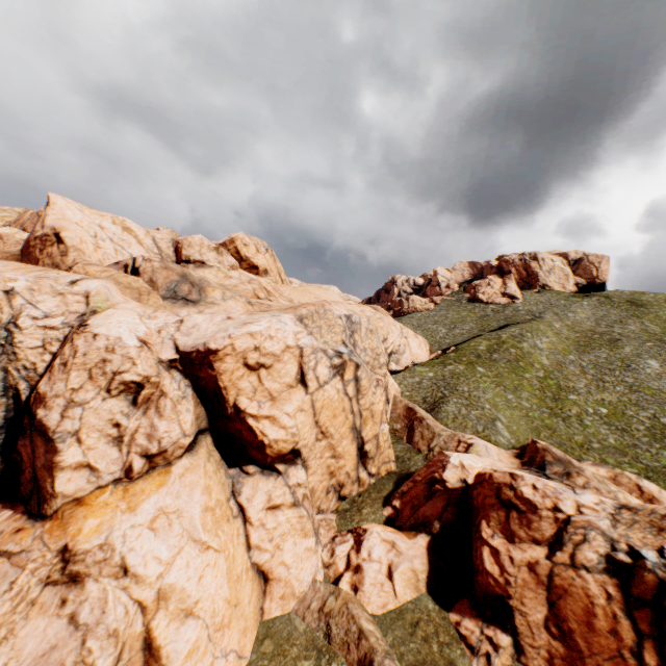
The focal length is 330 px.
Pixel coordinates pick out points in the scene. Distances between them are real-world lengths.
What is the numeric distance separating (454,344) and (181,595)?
185 ft

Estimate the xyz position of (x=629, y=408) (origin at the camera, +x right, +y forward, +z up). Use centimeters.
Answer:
(3653, 4109, -931)

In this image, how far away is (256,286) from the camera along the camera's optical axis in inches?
1473

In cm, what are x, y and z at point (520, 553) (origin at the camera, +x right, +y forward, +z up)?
(981, 1739, -1149)

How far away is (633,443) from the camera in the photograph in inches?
1368

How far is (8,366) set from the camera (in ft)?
66.0

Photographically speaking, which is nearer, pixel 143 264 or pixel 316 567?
pixel 316 567

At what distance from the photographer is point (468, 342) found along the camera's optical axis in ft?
183

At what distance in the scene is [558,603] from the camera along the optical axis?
15.6m

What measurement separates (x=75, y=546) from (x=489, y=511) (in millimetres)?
21476

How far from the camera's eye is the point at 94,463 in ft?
57.7

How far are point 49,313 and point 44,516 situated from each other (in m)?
12.4

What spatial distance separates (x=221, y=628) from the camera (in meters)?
15.2

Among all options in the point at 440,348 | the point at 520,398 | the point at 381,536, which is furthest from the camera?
the point at 440,348

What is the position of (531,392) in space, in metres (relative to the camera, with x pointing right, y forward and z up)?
(26.14, 43.91, -7.89)

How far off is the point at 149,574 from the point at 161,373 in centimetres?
1026

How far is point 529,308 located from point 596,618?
73776 mm

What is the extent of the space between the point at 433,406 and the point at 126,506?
3142cm

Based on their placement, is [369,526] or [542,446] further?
[542,446]

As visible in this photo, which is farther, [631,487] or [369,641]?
[631,487]

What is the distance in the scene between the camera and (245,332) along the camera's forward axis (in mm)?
21188

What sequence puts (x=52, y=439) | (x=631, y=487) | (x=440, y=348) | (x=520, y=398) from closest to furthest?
1. (x=52, y=439)
2. (x=631, y=487)
3. (x=520, y=398)
4. (x=440, y=348)

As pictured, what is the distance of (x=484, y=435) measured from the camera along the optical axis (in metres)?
33.8
